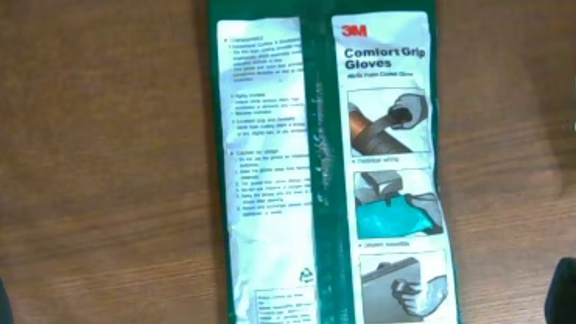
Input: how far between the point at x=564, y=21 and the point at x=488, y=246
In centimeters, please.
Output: 15 centimeters
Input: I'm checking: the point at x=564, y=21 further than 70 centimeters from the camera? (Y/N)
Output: N
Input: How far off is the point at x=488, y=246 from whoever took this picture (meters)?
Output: 0.32 meters
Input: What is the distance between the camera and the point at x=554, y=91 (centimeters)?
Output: 32 centimeters
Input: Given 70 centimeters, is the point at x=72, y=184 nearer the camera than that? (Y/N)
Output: Y
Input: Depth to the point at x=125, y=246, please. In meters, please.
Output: 0.30 meters
